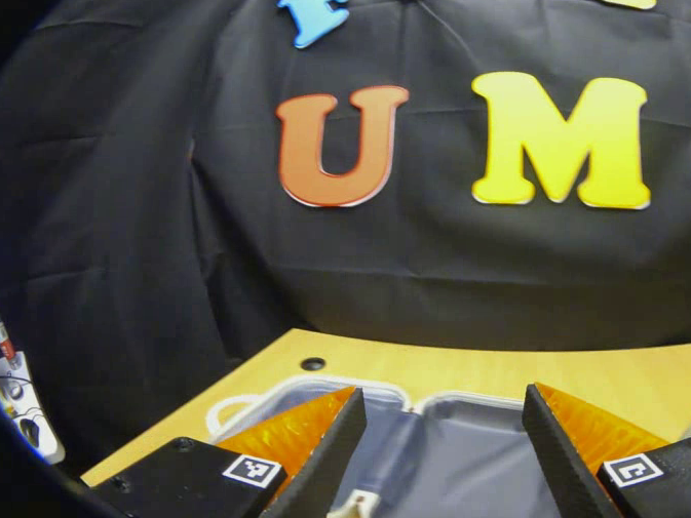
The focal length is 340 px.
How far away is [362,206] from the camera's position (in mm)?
643

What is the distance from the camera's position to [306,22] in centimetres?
63.3

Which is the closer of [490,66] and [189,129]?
[490,66]

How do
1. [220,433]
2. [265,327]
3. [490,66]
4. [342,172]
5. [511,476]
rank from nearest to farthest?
[511,476] → [220,433] → [490,66] → [342,172] → [265,327]

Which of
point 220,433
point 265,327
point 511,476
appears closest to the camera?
point 511,476

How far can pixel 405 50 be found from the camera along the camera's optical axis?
544mm

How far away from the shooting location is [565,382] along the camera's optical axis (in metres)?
0.428

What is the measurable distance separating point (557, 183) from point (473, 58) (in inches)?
12.88

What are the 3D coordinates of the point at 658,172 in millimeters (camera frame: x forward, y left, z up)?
(365, -553, 187)

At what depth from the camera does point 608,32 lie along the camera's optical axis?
1.100 feet

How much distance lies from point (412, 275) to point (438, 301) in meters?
0.079

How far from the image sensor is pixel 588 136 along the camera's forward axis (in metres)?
0.420

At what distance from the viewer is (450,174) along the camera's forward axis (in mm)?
554

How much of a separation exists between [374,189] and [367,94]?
0.230 metres

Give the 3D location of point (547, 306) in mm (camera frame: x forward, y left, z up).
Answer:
(523, -376, -108)

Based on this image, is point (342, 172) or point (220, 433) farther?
point (342, 172)

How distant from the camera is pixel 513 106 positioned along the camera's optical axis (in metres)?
0.471

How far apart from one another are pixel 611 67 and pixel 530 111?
224 mm

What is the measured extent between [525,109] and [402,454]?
638mm

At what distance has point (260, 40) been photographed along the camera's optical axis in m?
0.676

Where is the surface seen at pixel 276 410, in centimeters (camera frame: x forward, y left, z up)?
(40.3, 11.2, -23.2)

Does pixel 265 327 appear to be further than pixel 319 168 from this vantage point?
Yes

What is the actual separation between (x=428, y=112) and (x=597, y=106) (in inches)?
12.89
